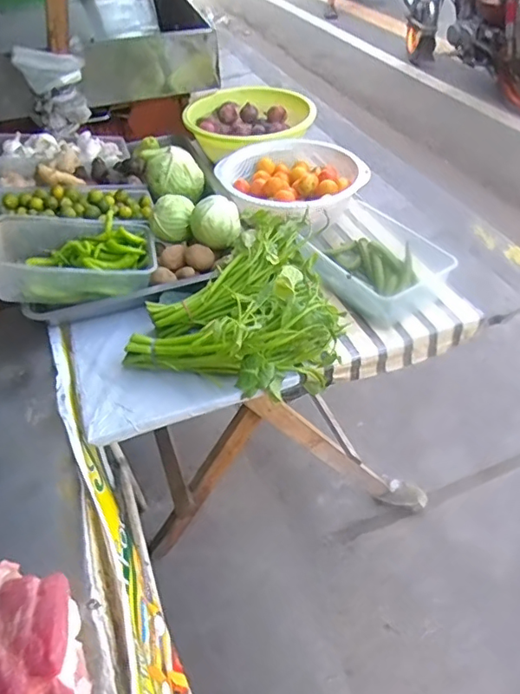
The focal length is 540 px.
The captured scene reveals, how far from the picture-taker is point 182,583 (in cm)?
128.6

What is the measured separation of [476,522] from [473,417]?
1.137ft

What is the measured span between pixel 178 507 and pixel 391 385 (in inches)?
31.28

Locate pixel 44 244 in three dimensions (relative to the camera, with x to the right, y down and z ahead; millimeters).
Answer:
(-369, -176, 929)

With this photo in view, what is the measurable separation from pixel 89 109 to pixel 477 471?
4.537ft

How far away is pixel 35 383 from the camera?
79.9cm

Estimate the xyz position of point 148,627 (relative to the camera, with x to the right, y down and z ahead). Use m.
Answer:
(-0.166, 0.417, 0.808)

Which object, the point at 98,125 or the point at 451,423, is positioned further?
the point at 451,423

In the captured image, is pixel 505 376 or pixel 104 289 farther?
pixel 505 376

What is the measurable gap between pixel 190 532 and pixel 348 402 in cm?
62.6

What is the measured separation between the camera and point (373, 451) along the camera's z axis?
1631mm

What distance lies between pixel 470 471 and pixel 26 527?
1303 millimetres

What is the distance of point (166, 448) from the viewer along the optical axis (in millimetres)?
1259

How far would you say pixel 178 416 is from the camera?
29.64 inches

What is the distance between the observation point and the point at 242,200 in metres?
0.992

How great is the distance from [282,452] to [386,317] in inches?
33.27

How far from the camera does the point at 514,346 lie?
1.792 metres

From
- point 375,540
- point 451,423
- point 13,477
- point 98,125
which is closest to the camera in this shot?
point 13,477

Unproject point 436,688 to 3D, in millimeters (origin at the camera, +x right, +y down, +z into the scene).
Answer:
(370, 715, 1139)

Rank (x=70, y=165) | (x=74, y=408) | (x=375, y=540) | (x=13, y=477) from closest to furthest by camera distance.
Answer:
1. (x=13, y=477)
2. (x=74, y=408)
3. (x=70, y=165)
4. (x=375, y=540)

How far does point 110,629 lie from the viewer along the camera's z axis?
571 millimetres

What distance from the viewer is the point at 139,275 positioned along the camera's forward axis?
869mm
